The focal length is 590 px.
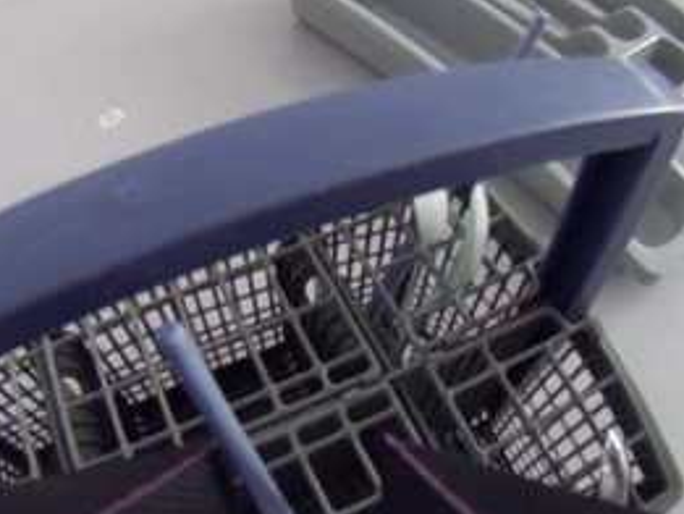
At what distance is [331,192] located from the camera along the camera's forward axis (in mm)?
73

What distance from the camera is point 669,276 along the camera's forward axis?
328 mm

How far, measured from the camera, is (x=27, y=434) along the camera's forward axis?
0.149 metres

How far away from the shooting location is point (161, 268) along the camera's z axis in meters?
0.069

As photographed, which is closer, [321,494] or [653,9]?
[321,494]

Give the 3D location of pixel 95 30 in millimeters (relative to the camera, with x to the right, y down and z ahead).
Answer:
(-210, -198, 455)

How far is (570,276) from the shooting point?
5.98 inches

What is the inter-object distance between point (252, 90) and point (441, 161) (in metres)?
0.353

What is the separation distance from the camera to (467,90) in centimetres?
8.5

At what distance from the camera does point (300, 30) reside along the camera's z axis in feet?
1.479

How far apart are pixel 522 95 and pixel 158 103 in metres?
0.360

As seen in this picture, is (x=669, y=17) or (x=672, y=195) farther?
(x=669, y=17)

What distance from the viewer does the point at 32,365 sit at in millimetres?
163

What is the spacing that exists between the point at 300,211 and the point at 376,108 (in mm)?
19

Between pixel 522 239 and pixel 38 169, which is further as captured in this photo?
pixel 38 169

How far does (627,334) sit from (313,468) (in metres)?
0.230

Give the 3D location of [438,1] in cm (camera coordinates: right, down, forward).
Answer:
(7.3, -19.2, 41.3)
